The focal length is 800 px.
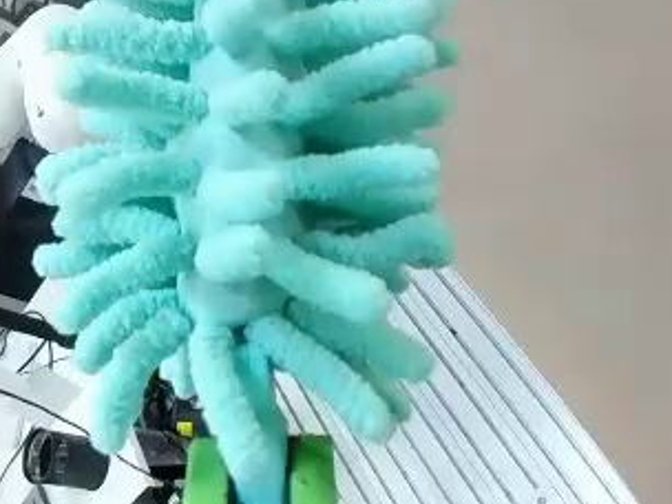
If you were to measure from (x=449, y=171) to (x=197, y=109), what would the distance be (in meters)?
0.709

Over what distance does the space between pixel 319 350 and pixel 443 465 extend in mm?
782

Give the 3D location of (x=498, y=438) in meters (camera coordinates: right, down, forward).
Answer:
(0.172, 0.193, 0.808)

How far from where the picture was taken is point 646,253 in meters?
0.645

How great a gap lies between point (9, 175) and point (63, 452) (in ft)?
5.258

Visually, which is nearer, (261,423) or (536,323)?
(261,423)

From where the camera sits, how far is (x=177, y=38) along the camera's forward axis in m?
0.116

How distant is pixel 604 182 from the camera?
2.265 ft

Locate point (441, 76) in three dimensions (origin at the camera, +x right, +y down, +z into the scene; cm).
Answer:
(11.6, -19.1, 85.2)

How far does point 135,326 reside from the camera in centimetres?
12.2

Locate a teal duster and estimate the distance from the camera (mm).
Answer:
[246,56], 115 mm

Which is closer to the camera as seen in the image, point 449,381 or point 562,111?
point 562,111

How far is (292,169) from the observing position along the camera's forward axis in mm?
115

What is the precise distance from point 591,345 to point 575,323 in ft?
0.084

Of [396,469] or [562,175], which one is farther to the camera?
[396,469]

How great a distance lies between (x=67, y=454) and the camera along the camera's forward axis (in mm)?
1041

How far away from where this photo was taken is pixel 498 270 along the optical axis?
0.737 meters

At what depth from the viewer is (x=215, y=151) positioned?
114 millimetres
